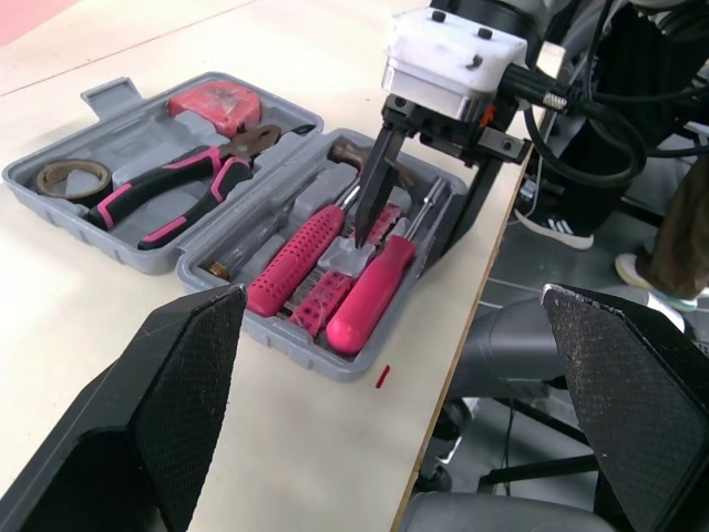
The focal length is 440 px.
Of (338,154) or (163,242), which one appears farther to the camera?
(338,154)

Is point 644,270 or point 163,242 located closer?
point 163,242

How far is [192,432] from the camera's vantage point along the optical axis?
71mm

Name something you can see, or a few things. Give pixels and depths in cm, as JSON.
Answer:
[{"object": "tape measure", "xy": [216, 102], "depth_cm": 34.4}, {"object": "tape roll", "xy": [72, 177], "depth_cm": 27.5}, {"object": "tool case", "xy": [68, 212], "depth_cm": 24.6}, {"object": "hammer", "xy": [353, 154], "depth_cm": 33.9}, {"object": "pliers", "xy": [158, 184], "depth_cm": 28.2}]

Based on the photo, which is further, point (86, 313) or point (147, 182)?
point (147, 182)

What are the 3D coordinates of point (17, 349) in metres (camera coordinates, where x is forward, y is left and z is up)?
(0.201, 0.158, -0.040)

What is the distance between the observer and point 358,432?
213 mm

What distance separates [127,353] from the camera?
66 millimetres

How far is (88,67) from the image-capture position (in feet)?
1.223

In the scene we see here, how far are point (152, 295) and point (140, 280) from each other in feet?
0.040

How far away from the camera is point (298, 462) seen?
197mm

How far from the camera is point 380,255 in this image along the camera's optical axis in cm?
27.3

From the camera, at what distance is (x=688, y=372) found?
62 mm

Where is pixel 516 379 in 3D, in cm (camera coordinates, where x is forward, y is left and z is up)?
(44.4, -16.7, -11.9)

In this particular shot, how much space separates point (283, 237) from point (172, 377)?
8.47 inches

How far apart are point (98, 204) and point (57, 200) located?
2.3 cm

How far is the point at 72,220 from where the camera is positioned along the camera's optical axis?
0.243 m

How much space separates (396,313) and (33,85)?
335mm
